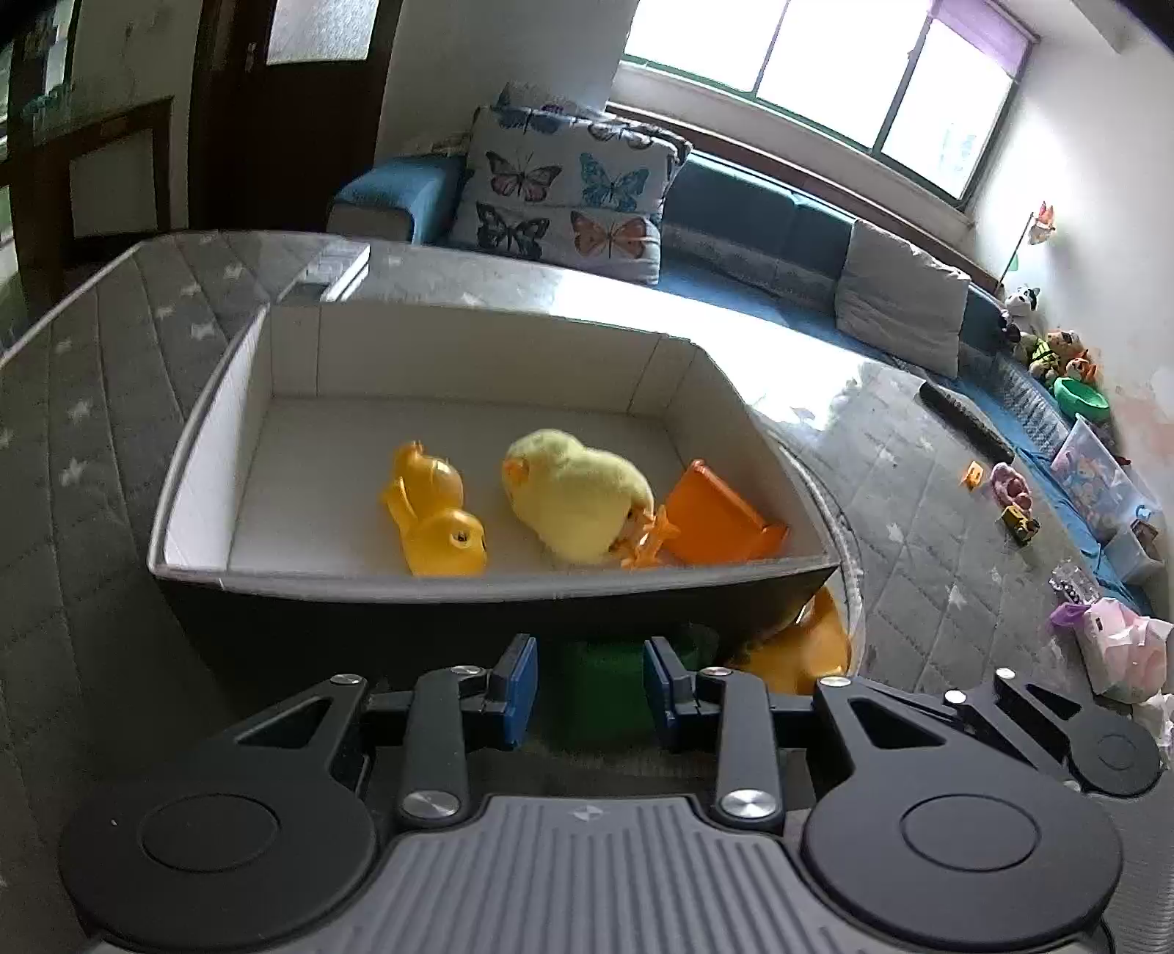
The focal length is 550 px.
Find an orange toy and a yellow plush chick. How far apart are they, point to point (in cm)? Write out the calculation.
Orange toy: pixel (719, 528), depth ≈ 27.0 cm
Yellow plush chick: pixel (577, 494), depth ≈ 24.3 cm
Offset in the image plane ≈ 7.3 cm
Depth offset = 27.0 − 24.3 = 2.7 cm
Total distance = √(offset in the image plane² + depth offset²) = √(7.3² + 2.7²) = 7.8 cm
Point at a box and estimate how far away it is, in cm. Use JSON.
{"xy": [263, 448], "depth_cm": 26.4}
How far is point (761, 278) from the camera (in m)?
1.712
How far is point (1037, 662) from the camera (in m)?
0.321
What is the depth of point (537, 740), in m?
0.209
